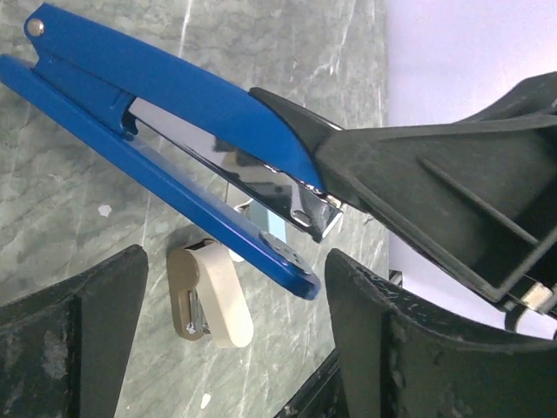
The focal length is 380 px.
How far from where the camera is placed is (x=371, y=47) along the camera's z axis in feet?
1.66

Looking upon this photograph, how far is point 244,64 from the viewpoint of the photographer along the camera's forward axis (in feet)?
0.92

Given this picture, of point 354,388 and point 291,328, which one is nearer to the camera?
point 354,388

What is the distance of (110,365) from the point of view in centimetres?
10.8

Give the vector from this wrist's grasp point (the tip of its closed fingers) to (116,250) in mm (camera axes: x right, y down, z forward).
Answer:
(-70, 4, 49)

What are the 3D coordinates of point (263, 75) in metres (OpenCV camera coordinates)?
(-0.013, -0.108, 0.304)

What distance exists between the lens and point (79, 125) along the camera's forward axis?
5.16 inches

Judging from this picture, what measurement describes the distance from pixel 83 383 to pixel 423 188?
0.12 meters

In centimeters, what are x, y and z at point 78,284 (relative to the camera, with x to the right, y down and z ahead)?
(-5.4, 2.0, 9.8)

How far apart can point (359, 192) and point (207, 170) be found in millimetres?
142

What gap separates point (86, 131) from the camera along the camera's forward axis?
0.429ft

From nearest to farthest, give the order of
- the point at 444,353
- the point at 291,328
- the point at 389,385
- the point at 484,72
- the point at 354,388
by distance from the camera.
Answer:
the point at 444,353, the point at 389,385, the point at 354,388, the point at 291,328, the point at 484,72

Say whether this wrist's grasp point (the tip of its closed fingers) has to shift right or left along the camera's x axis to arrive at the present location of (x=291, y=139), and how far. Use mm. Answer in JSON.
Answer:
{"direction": "right", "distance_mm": 22}

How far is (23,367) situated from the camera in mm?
65

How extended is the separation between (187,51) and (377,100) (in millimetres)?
360

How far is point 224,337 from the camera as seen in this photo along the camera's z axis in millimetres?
217

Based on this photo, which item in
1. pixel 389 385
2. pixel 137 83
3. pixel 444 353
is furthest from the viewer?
pixel 137 83

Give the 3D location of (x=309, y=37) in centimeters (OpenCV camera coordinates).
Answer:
(2.9, -16.5, 36.3)

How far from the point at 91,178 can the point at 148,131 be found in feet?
0.15

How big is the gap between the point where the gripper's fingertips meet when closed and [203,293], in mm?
80

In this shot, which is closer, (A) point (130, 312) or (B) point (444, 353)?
(B) point (444, 353)

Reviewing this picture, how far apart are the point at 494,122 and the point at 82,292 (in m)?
0.14

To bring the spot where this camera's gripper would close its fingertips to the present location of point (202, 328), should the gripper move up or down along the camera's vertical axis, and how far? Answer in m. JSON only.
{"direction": "down", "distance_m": 0.057}

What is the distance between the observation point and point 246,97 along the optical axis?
0.442 ft

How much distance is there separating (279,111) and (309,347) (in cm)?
31.8

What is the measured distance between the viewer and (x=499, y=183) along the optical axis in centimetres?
13.7

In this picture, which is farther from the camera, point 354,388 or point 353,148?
point 353,148
